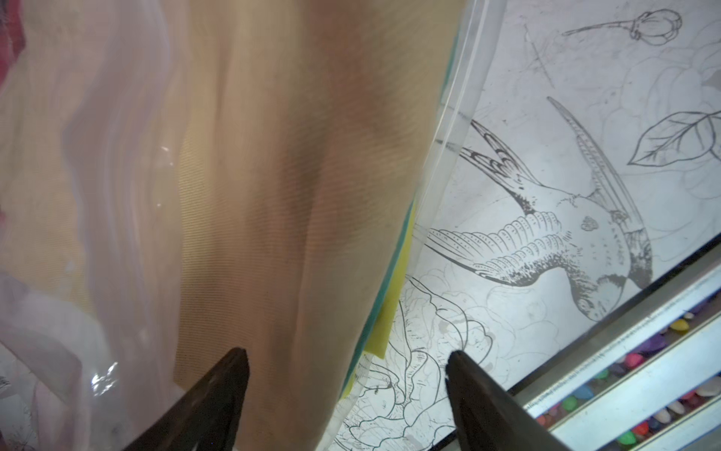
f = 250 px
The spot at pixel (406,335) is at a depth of 18.2 cm.
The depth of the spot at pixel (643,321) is 14.6 cm.
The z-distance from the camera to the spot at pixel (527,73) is 16.3 cm.
